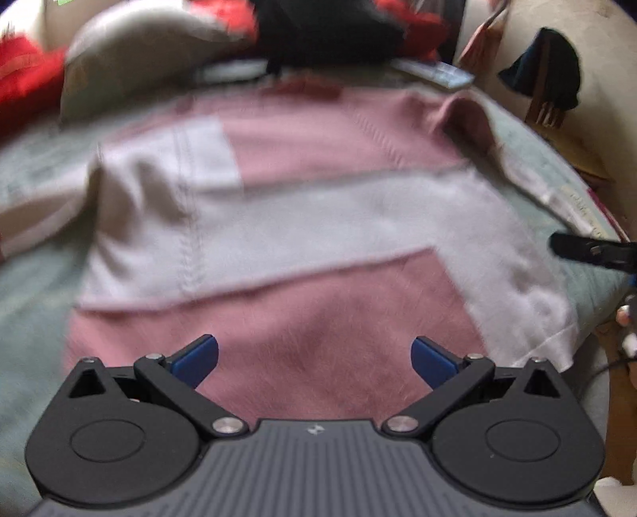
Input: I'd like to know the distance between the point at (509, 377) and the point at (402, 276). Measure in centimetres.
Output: About 15.3 cm
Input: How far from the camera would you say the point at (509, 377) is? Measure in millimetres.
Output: About 75 mm
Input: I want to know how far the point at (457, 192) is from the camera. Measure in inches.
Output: About 11.8 in
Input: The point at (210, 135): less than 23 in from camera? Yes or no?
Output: Yes
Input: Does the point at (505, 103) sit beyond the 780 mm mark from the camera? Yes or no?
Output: Yes
